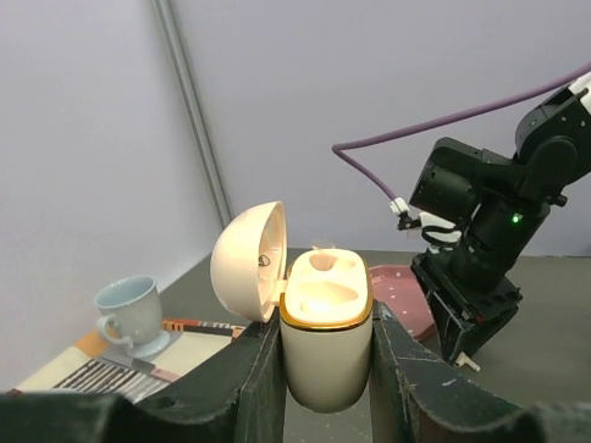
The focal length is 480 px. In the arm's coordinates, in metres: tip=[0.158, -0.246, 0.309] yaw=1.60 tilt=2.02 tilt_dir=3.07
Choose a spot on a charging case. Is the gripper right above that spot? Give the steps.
Charging case: pixel (322, 299)
Spot straight below the gripper: (327, 313)
Gap right in the picture ≈ 0.003 m
Gap up in the picture ≈ -0.026 m (measured in the arm's xy plane; from this camera angle, the point appears above the landing spot)
Picture right, in the arm's axes = (cos(yaw), sin(yaw)) = (cos(1.60), sin(1.60)) = (-0.029, 1.000)
Picture up, in the arm's axes = (-sin(yaw), cos(yaw)) = (-1.000, -0.029)
Move = gap right · picture right + gap up · picture up = 0.003 · (-0.029, 1.000) + (-0.026) · (-1.000, -0.029) = (0.026, 0.004) m
New position = tip + move = (0.158, -0.246) + (0.026, 0.004) = (0.184, -0.242) m
Distance to move = √(0.026² + 0.004²) = 0.026 m
Lined up (within 0.02 m)? 0.026 ≥ 0.02, so no
